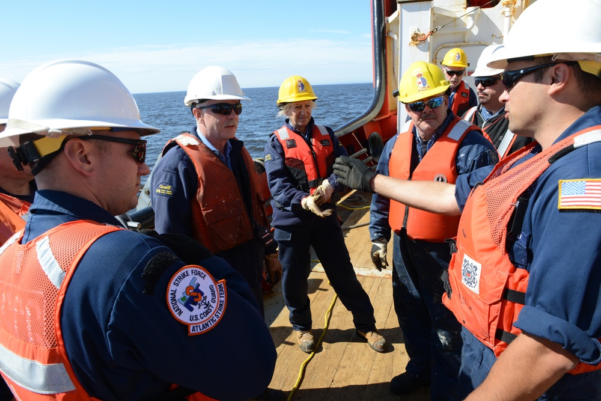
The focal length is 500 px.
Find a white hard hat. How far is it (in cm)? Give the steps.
Position in the image: (214, 86)
Edge pixels: (188, 88), (238, 85)
Span in the image = √((238 − 188)² + (88 − 85)²) = 50 px
True span ≈ 21.7 cm
Distance from the camera = focal length × true span / span in the image = 500 × 21.7 / 50 = 217.0 cm
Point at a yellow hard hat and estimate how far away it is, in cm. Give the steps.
Position in the image: (421, 82)
Edge pixels: (398, 91), (444, 74)
Span in the image = √((444 − 398)² + (91 − 74)²) = 49 px
True span ≈ 20.6 cm
Distance from the camera = focal length × true span / span in the image = 500 × 20.6 / 49 = 210.2 cm
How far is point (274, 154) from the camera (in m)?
2.53
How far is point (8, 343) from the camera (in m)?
1.11
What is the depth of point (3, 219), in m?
1.58
